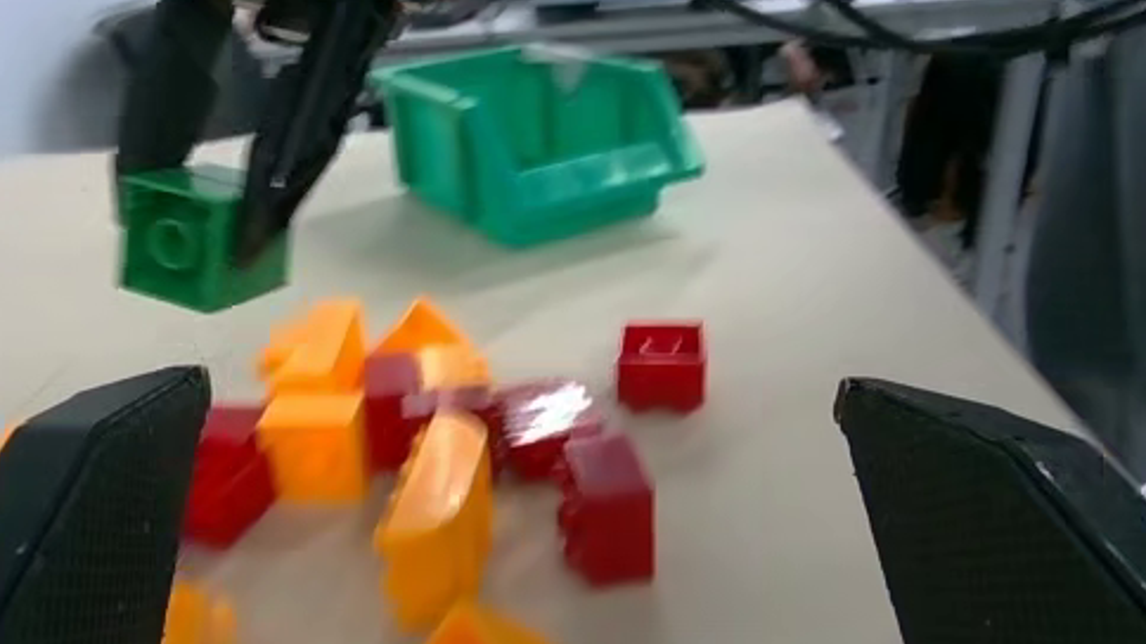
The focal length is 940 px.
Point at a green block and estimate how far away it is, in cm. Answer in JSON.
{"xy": [178, 211], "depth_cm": 24.4}
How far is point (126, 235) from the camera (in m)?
0.251
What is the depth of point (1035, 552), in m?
0.070
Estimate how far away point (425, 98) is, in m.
0.540
